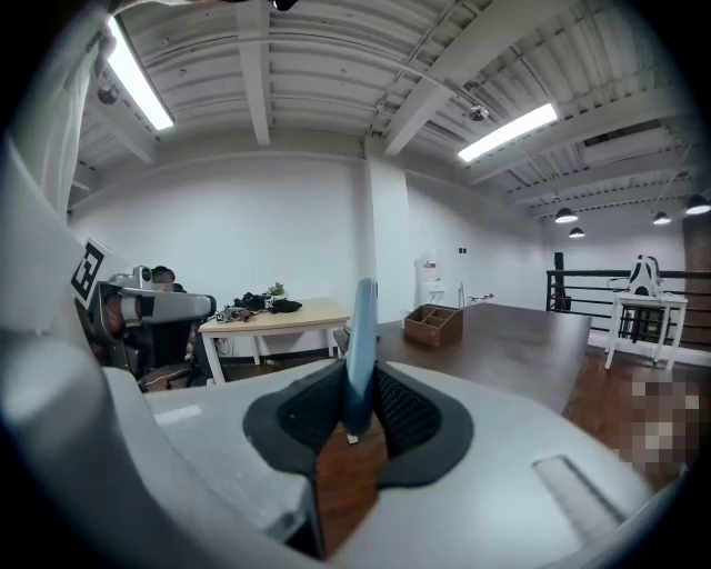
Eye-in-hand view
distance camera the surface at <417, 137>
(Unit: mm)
1902 millimeters
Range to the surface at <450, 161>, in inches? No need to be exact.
94 inches
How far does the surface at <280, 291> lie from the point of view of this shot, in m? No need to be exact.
1.78 meters
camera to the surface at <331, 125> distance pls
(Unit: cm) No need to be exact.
169 centimeters
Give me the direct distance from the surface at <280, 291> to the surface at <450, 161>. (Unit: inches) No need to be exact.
134 inches
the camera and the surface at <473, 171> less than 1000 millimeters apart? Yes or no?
no
